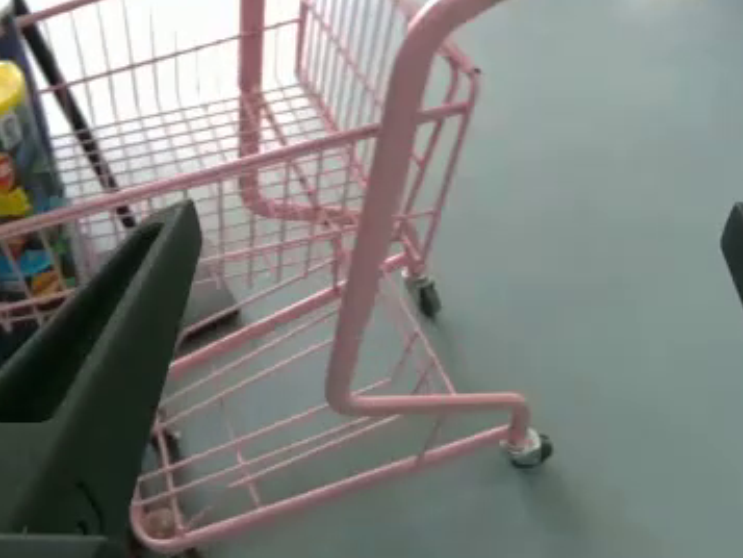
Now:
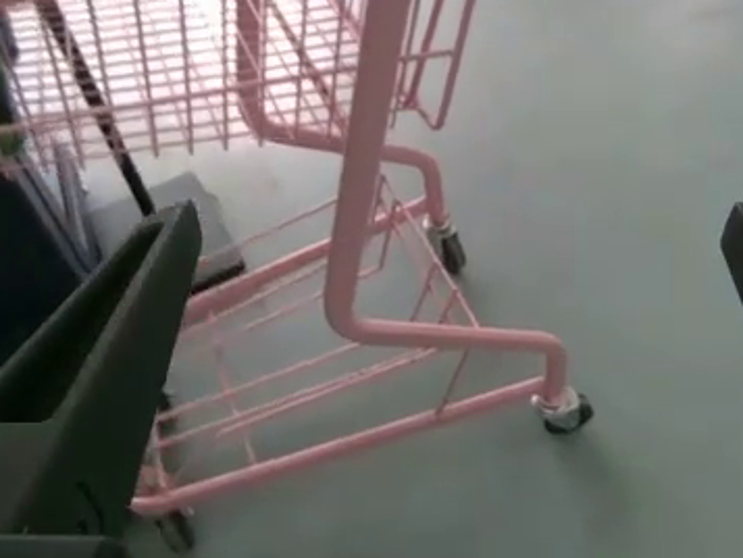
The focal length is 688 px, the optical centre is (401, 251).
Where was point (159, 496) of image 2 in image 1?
[176, 537]
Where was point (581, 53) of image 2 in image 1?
[550, 97]
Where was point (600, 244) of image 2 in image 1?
[564, 289]
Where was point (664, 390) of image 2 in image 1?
[619, 426]
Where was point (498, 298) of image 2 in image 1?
[470, 338]
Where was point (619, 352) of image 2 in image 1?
[580, 392]
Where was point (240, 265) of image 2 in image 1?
[237, 313]
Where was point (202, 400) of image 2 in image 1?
[212, 450]
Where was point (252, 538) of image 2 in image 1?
out of view
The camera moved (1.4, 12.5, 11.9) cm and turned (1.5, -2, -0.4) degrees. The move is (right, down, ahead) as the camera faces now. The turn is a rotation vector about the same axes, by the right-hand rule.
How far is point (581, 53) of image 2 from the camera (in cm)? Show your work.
Match in image 1: (550, 97)
Lens distortion: small
Without the rotation = (550, 97) rotated by (-1.5, 2, 0.4) degrees = (575, 116)
Disparity in y = 116 - 53 = 63 px
Pixels from centre = 116 - 251 = -135 px
Depth = (focal length * move down - pixels from centre * move ahead) / disparity = (688 * 12.5 - (-135) * 11.9) / 63 = (8600 - (-1606.5)) / 63 = 10206.5 / 63 = 162.0 cm
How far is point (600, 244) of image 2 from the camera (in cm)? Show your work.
Match in image 1: (564, 289)
Lens distortion: small
Without the rotation = (564, 289) rotated by (-1.5, 2, 0.4) degrees = (590, 309)
Disparity in y = 309 - 244 = 65 px
Pixels from centre = 309 - 251 = 58 px
Depth = (focal length * move down - pixels from centre * move ahead) / disparity = (688 * 12.5 - 58 * 11.9) / 65 = (8600 - 690.2) / 65 = 7909.8 / 65 = 121.7 cm
